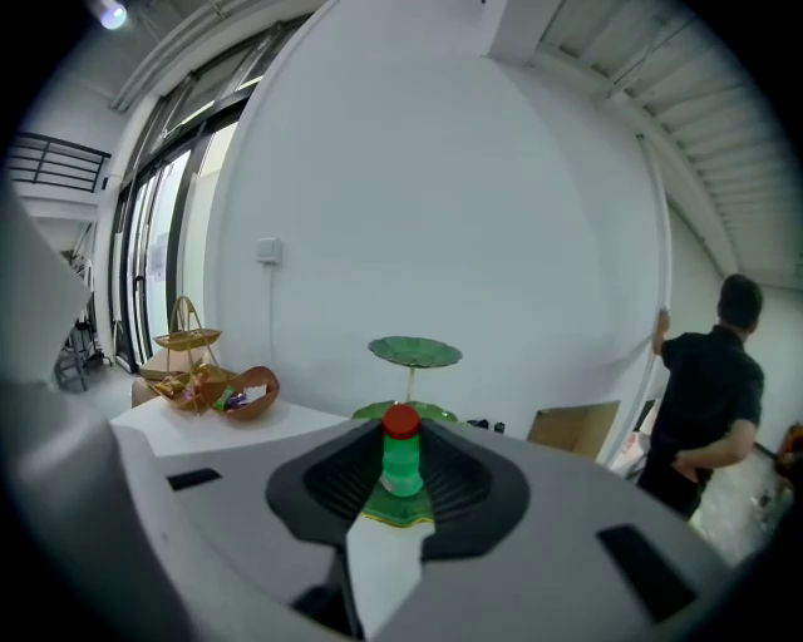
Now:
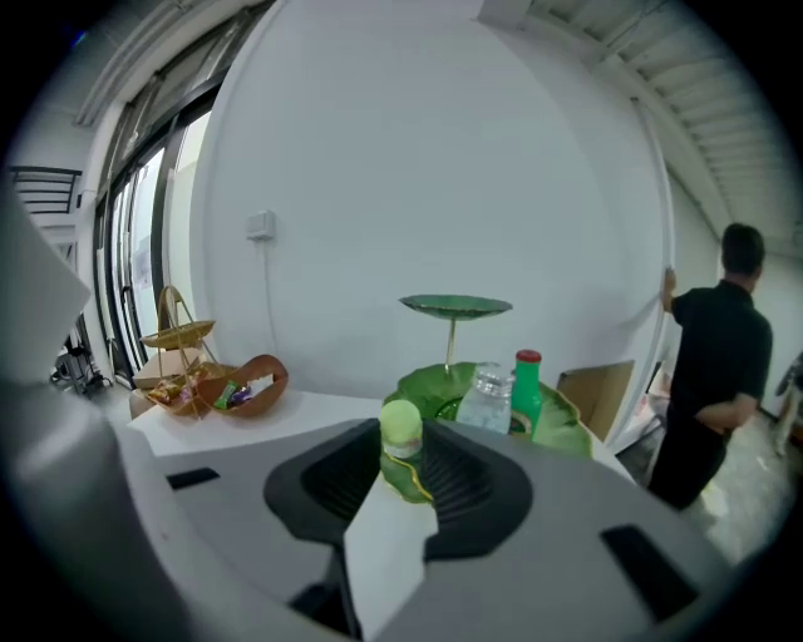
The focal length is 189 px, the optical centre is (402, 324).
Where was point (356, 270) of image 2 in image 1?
[349, 302]
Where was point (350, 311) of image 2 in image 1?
[340, 338]
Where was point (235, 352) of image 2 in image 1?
[236, 360]
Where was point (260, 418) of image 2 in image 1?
[253, 422]
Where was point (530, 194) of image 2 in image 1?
[516, 241]
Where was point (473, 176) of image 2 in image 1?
[462, 223]
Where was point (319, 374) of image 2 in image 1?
[308, 389]
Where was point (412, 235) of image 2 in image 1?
[400, 276]
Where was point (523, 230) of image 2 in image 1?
[506, 275]
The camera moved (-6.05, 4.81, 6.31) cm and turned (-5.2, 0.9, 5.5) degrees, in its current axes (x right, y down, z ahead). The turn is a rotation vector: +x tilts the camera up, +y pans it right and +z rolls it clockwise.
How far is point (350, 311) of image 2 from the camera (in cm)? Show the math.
Same point in image 1: (340, 338)
Lens distortion: small
With the camera's turn undone = (340, 338) rotated by (5.2, -0.9, -5.5) degrees = (338, 327)
Shift in y = 327 − 311 = 16 px
Pixels from centre = 327 − 324 = 3 px
Depth = (focal length × move down − pixels from centre × move ahead) ÷ shift = (189 × 4.81 − 3 × 6.31) ÷ 16 = (909.09 − 18.93) ÷ 16 = 890.16 ÷ 16 = 55.6 cm
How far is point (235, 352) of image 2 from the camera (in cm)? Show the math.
Same point in image 1: (236, 360)
Lens distortion: too large to triangulate
Estimated depth ≈ 59.2 cm
